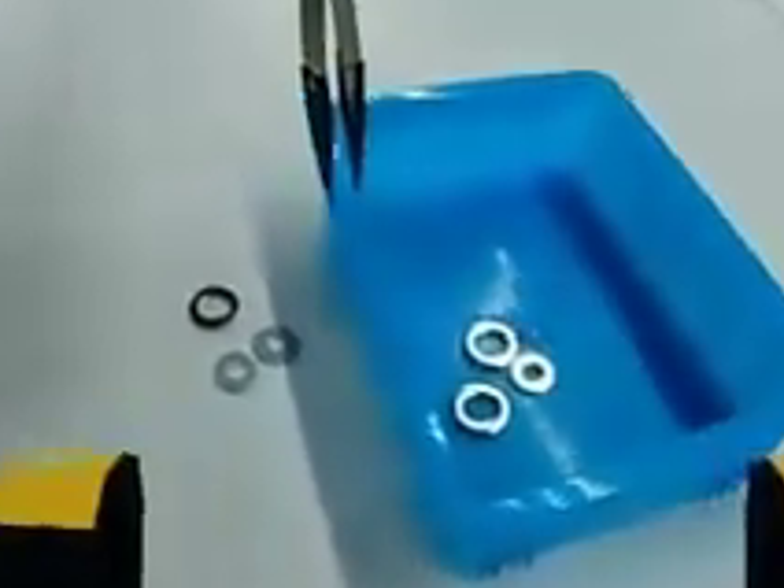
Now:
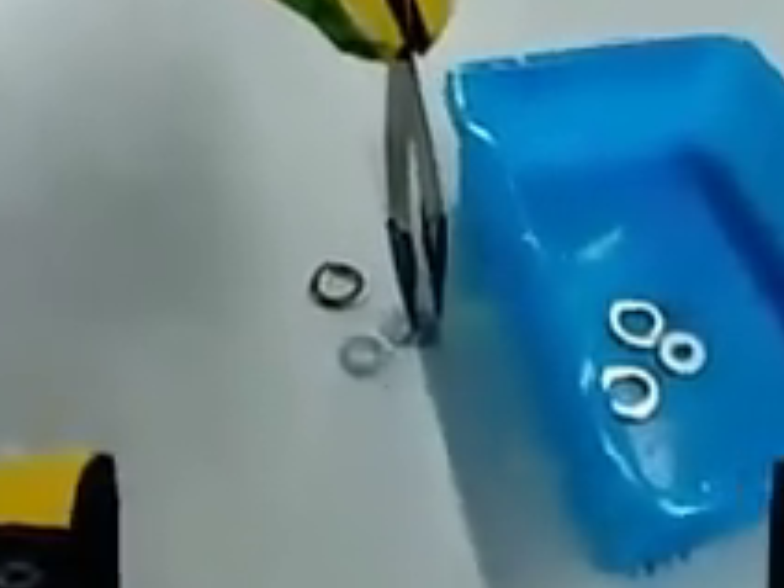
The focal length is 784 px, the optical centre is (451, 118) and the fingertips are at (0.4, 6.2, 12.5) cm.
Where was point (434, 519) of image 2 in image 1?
[299, 527]
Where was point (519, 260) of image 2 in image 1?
[382, 284]
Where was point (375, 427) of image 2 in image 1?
[245, 438]
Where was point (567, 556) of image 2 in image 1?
[417, 562]
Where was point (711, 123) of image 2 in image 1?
[575, 156]
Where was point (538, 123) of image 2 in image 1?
[410, 154]
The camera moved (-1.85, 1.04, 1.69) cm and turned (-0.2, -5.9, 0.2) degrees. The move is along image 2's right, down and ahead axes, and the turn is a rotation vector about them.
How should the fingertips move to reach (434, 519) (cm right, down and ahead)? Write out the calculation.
Match in image 1: (299, 527)
Lens distortion: too large to triangulate
Depth ≈ 18.9 cm
Right of the camera ≈ -0.4 cm
Down from the camera ≈ 10.7 cm
From the fingertips = (right, down, depth) - fingertips = (-0.4, 10.7, 18.9) - (0.4, 6.2, 12.5) = (-0.8, 4.5, 6.4) cm
Would the fingertips close on that exact spot? no
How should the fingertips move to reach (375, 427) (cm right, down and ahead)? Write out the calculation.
Match in image 1: (245, 438)
Lens distortion: too large to triangulate
Depth ≈ 21.2 cm
Right of the camera ≈ -2.2 cm
Down from the camera ≈ 8.8 cm
From the fingertips = (right, down, depth) - fingertips = (-2.2, 8.8, 21.2) - (0.4, 6.2, 12.5) = (-2.6, 2.6, 8.7) cm
Would the fingertips close on that exact spot? no
